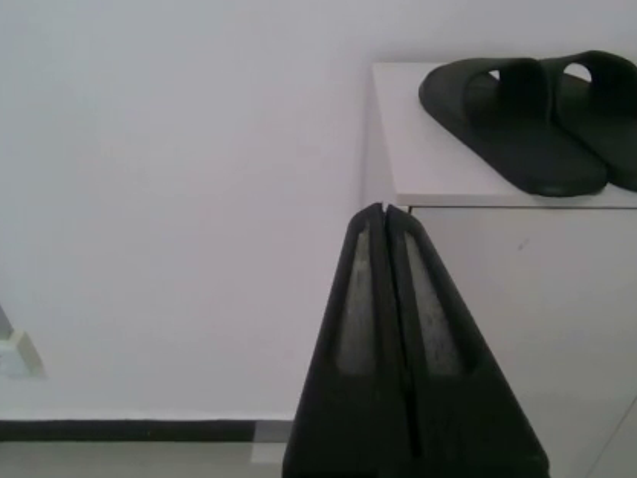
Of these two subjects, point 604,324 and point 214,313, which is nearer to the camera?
point 604,324

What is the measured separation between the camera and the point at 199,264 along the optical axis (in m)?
0.793

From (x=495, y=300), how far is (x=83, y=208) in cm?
59.1

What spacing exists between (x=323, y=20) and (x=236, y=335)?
54.5 cm

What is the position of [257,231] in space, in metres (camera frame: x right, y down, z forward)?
(-0.092, -0.012, 0.753)

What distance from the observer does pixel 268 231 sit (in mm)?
753

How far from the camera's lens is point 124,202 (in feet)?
2.382

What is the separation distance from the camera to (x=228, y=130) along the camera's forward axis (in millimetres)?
662

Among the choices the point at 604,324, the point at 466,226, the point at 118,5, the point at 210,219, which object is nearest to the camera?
the point at 466,226

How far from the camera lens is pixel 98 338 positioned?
0.892 m

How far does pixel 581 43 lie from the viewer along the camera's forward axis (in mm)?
595

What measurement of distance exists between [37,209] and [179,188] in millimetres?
212

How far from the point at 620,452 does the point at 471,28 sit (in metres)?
0.553

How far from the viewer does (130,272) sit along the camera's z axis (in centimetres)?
80.3

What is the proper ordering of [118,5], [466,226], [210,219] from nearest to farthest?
1. [466,226]
2. [118,5]
3. [210,219]

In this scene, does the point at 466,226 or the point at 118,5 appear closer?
the point at 466,226

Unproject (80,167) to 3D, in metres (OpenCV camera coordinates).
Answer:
(-0.325, -0.098, 0.694)

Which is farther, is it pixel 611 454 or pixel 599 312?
pixel 611 454

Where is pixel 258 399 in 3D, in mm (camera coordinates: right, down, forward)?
(-120, 322, 1004)

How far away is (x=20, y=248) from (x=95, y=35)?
364 millimetres

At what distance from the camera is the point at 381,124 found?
0.447 metres

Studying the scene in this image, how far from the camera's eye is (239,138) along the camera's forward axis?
2.191 feet

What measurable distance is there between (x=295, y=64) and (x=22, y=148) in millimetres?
383
